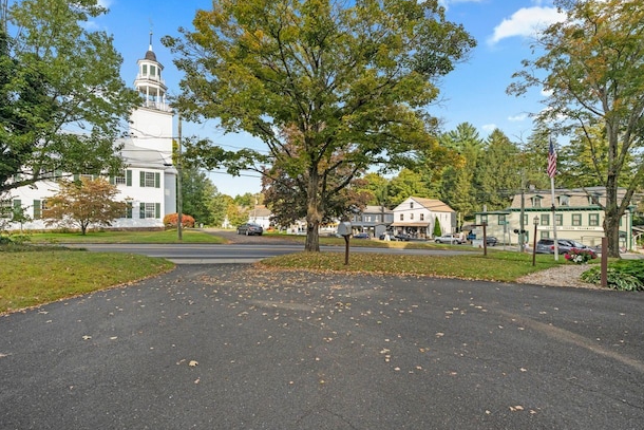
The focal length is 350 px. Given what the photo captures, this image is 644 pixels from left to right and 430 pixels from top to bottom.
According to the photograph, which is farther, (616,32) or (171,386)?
(616,32)

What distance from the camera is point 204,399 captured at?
2832 mm

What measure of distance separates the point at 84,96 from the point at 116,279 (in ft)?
27.1

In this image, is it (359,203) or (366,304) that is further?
(359,203)

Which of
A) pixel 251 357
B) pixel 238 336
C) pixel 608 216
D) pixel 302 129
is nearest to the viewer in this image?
pixel 251 357

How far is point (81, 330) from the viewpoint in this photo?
473cm

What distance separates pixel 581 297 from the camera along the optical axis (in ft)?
22.6

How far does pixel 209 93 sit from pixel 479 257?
41.6 feet

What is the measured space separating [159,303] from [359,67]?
902 cm

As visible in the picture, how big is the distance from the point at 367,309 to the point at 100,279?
6.63 metres

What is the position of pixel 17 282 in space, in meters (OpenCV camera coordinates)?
(-6.36, 1.41, 7.11)

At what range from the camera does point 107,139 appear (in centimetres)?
1357

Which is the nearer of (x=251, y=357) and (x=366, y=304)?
(x=251, y=357)

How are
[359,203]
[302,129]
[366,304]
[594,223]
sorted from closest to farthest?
[366,304], [302,129], [359,203], [594,223]

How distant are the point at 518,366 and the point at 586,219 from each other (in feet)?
137

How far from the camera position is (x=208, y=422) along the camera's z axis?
252 cm

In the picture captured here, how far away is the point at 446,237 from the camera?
47625 millimetres

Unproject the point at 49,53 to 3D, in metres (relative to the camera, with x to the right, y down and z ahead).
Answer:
(-9.81, -5.81, 12.33)

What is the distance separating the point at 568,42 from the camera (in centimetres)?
1579

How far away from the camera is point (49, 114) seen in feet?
40.6

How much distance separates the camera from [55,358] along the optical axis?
3714mm

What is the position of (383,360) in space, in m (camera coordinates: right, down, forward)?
(0.65, 1.54, 3.65)

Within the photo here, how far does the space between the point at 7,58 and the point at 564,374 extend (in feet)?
54.6
